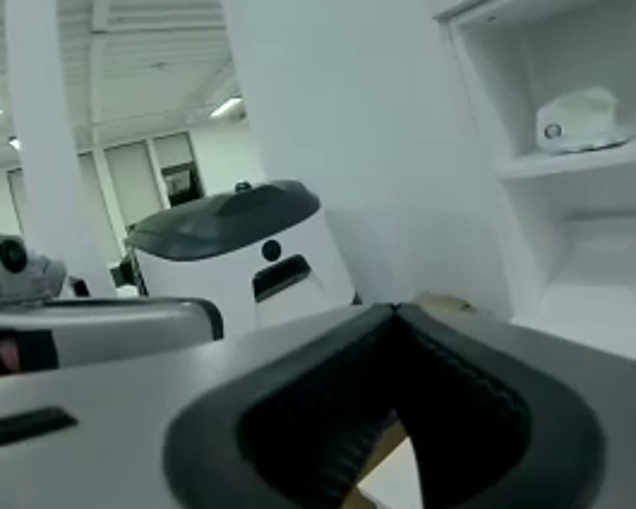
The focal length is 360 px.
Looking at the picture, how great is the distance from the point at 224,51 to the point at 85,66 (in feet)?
4.79

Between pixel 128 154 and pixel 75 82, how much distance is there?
7.896 feet

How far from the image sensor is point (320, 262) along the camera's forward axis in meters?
1.04

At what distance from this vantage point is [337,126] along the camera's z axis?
1.15 meters

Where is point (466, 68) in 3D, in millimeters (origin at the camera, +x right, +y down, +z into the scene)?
(212, -263, 444)

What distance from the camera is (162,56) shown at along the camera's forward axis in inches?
130.24

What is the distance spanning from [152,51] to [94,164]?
2.98 m

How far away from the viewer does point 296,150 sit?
4.648ft

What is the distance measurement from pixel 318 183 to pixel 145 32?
2.52 metres

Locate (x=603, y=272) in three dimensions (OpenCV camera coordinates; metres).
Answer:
(0.484, 0.063, 0.526)

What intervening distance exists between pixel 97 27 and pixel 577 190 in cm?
316.5

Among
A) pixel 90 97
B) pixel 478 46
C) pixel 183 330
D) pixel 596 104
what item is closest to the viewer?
pixel 183 330

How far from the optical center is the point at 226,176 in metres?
5.50

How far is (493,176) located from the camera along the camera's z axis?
49.0 centimetres

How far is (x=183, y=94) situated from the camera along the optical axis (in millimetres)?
4663

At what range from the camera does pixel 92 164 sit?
5.38m

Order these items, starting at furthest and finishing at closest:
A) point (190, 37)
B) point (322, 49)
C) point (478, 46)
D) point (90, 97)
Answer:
1. point (90, 97)
2. point (190, 37)
3. point (322, 49)
4. point (478, 46)

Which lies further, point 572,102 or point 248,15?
point 248,15

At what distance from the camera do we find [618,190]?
20.75 inches

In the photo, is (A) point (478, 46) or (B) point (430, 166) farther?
(B) point (430, 166)

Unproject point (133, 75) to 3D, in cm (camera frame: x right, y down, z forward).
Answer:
(-214.5, -181.4, 362.6)

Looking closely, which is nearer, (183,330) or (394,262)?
(183,330)

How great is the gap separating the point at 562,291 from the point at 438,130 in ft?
1.59
